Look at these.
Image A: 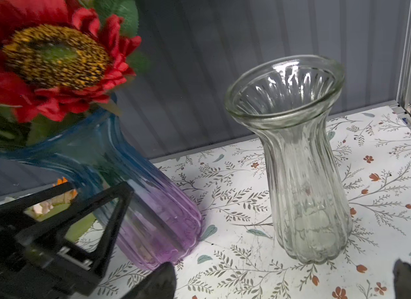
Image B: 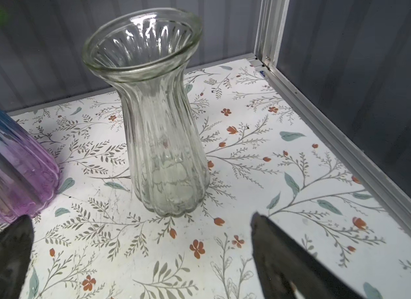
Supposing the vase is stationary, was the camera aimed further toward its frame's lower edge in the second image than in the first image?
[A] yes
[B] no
A

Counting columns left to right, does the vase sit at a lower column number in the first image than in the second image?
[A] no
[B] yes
A

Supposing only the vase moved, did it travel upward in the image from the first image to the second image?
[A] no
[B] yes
B

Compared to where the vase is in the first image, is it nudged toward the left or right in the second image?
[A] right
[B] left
B

